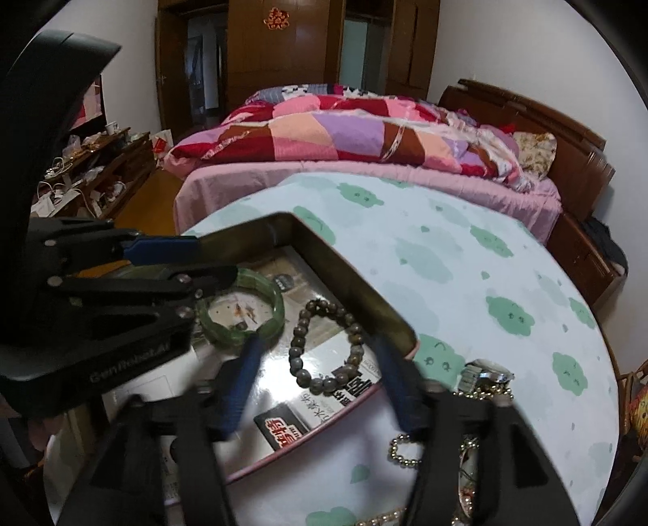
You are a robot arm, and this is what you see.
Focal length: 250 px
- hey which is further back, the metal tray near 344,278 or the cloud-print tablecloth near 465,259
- the cloud-print tablecloth
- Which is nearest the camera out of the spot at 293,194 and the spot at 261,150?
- the spot at 293,194
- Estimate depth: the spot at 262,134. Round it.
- 28 in
